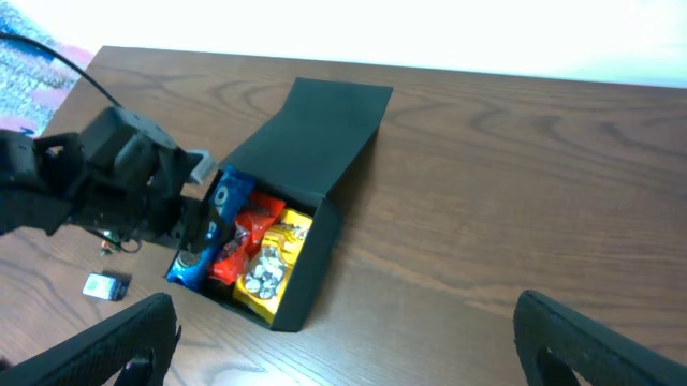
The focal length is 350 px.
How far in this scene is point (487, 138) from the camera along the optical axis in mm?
512

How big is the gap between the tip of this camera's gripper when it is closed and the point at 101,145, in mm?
315

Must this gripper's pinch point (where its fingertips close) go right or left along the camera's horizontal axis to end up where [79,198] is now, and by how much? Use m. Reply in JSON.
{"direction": "left", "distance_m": 0.241}

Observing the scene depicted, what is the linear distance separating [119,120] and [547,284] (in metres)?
0.497

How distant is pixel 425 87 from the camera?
0.583 meters

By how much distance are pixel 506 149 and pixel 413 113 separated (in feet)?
0.505

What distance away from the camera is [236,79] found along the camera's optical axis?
0.745m

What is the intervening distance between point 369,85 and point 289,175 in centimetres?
24.0

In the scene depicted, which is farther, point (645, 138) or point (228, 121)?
point (228, 121)

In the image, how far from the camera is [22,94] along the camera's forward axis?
1.075 metres

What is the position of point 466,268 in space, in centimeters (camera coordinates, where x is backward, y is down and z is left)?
(-45.2, 10.1, -16.4)

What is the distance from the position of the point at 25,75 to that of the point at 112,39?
1.158ft

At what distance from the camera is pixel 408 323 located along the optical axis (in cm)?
44.9

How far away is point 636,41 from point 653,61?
0.135ft

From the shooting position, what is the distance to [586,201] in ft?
1.433

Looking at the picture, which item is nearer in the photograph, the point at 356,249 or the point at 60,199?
the point at 60,199

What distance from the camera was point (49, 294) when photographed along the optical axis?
68.0 cm

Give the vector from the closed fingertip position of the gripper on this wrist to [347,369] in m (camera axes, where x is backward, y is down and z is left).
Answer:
(-0.357, 0.198, -0.009)

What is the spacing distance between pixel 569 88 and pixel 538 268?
272 millimetres

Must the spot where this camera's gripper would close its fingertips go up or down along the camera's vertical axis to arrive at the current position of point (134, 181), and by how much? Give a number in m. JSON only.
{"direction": "up", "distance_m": 0.044}

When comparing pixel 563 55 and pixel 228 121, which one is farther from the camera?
pixel 228 121

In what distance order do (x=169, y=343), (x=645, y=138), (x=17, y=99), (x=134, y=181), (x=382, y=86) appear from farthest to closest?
(x=17, y=99), (x=382, y=86), (x=645, y=138), (x=134, y=181), (x=169, y=343)

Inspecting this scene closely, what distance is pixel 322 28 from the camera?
0.624 metres

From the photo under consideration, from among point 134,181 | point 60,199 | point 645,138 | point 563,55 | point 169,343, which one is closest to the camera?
point 169,343

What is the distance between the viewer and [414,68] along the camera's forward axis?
1.989ft

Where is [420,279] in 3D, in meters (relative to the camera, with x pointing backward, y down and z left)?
(-0.466, 0.118, -0.107)

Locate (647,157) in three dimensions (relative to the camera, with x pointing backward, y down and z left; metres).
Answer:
(-0.434, -0.043, -0.387)
